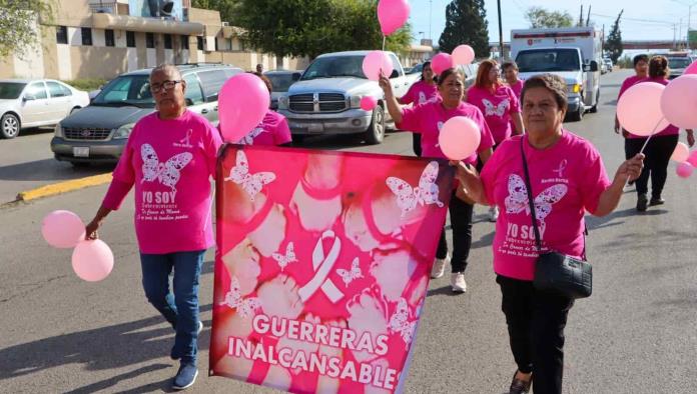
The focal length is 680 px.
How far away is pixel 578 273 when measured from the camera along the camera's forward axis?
119 inches

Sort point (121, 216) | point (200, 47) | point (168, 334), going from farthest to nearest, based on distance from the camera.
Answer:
point (200, 47) > point (121, 216) > point (168, 334)

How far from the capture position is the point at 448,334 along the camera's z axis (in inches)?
186

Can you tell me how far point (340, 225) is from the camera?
327 centimetres

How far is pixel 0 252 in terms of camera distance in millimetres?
7074

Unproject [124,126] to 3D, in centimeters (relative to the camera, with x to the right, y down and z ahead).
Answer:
(-393, -124, 1193)

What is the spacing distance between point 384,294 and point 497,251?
24.1 inches

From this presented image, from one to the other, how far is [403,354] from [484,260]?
11.8 ft

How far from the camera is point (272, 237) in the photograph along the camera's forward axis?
3.39m

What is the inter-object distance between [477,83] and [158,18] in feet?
130

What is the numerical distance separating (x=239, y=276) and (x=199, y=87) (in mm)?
10258

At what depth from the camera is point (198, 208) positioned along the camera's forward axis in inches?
152

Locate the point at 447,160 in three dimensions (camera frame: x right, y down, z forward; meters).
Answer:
(0.45, -0.17, 3.12)

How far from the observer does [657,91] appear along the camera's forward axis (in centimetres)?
318

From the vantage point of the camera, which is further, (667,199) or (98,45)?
(98,45)

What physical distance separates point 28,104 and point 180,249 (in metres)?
16.2

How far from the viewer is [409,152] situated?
45.1 feet

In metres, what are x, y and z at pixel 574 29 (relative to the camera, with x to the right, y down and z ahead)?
(7.98, -5.93, 24.00)

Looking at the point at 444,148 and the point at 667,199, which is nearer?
the point at 444,148

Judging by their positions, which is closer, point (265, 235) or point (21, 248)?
point (265, 235)

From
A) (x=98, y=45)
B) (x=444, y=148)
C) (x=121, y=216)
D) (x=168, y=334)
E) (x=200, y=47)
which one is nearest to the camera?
(x=444, y=148)

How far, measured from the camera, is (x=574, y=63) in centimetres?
2045

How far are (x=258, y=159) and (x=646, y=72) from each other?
21.5 ft
